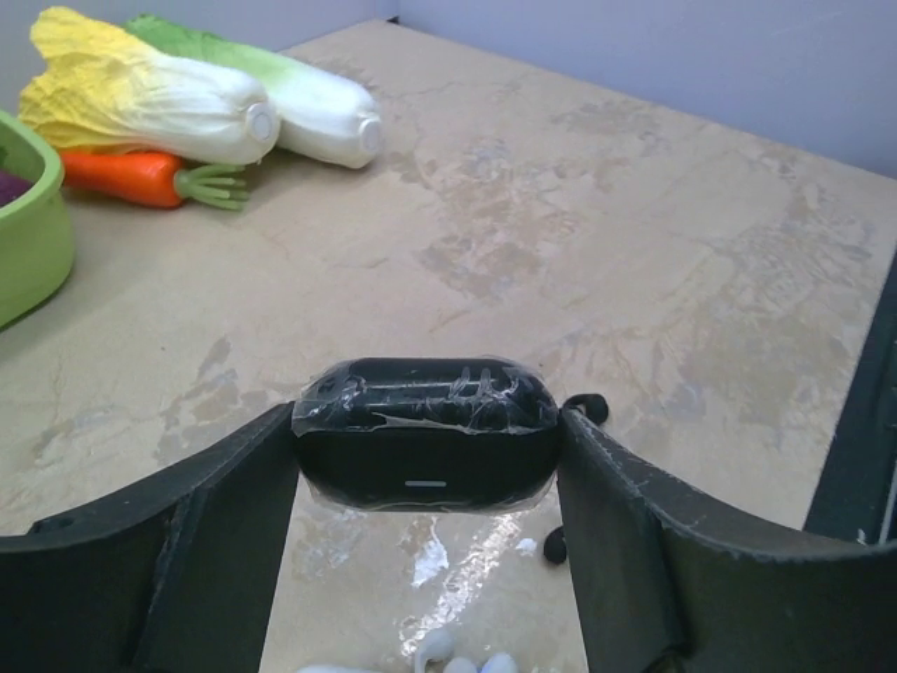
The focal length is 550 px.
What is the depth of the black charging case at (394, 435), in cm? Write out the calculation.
Real size ≈ 6.3 cm
Opposite edges: (296, 435), (558, 435)
Size in the image = 558 - 296 = 262 px
Depth = focal length × real size / size in the image = 550 × 6.3 / 262 = 13.2 cm
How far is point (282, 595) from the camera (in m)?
0.247
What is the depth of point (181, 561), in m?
0.084
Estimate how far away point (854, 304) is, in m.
0.395
